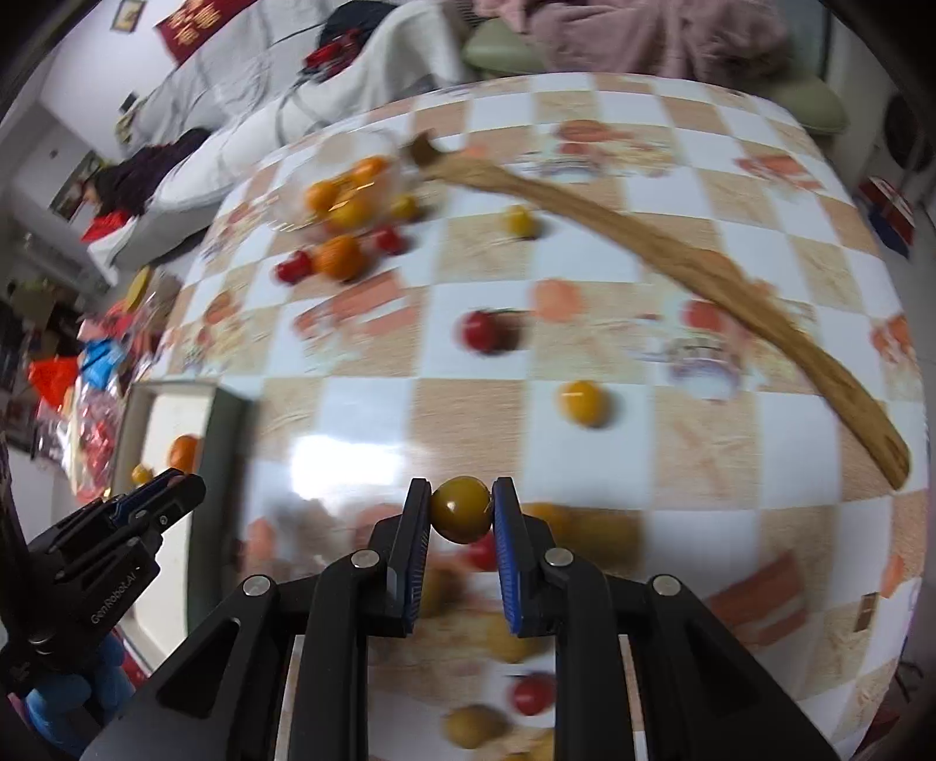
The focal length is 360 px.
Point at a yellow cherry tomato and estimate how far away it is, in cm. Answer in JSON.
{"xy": [583, 400], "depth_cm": 15.9}
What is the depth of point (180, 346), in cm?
31.6
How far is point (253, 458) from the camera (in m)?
0.23
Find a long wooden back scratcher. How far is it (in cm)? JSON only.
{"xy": [706, 273], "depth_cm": 16.4}
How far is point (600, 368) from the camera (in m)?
0.18
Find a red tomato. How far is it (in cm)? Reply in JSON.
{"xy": [534, 691], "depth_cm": 12.4}
